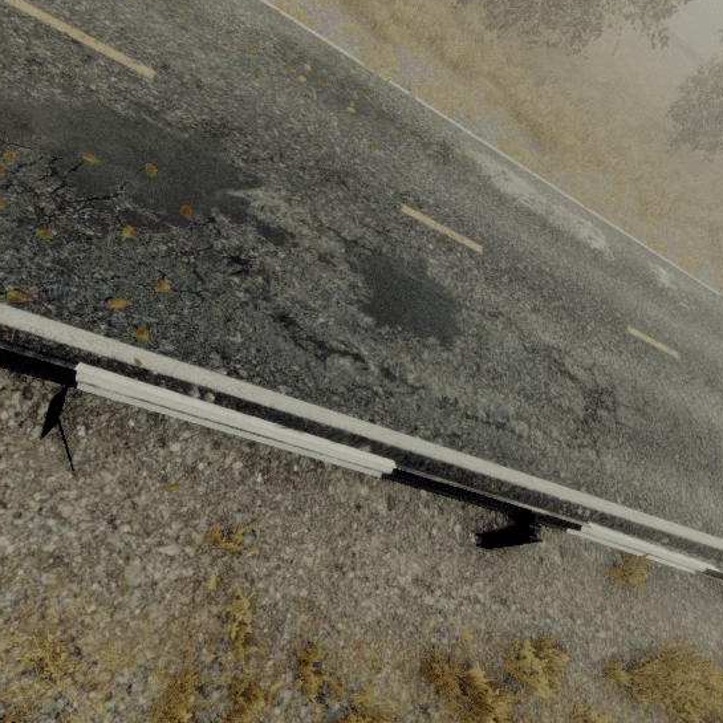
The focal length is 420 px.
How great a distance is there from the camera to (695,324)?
9.93 metres

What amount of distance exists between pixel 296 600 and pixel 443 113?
917 cm

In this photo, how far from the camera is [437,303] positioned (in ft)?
19.3

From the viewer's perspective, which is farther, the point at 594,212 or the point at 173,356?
the point at 594,212

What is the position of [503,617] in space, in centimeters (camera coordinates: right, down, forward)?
(151, 274, 443)

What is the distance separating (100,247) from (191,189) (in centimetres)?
128

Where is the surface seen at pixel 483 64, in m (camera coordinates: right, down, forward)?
(2.86, -6.97, 10.53)

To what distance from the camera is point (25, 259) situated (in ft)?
11.9

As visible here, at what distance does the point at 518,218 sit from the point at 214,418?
712cm

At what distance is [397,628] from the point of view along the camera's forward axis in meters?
3.85

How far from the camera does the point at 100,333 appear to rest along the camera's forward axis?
3.66 meters

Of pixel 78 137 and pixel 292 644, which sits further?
pixel 78 137

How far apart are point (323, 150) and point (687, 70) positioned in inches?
1321

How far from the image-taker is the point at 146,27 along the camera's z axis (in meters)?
5.65

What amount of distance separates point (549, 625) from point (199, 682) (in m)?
3.75

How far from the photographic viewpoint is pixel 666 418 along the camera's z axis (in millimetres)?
7421

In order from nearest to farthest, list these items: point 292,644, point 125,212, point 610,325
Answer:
point 292,644 → point 125,212 → point 610,325

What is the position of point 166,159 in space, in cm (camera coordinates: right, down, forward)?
(-217, -223, 479)

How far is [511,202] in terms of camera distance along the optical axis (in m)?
8.37

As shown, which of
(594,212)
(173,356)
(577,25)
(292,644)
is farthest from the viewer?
(577,25)

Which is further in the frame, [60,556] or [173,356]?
[173,356]

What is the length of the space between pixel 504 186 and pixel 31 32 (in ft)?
24.5

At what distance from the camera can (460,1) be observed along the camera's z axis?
40.0ft
